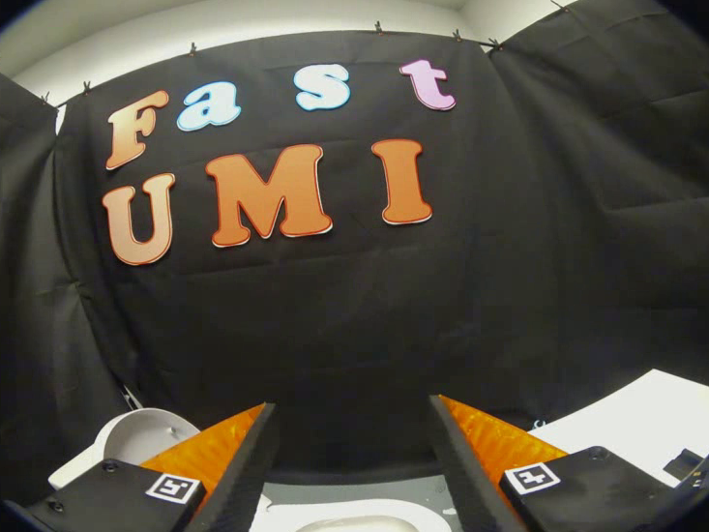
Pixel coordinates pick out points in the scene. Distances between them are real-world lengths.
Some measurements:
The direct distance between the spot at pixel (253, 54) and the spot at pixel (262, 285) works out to 1.181m.
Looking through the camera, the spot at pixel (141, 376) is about 1.036m away.
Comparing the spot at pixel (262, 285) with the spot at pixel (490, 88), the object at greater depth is the spot at pixel (490, 88).
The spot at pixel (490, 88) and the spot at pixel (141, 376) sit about 2.137m from each other.
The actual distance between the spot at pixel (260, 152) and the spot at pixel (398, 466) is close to 1.541m.
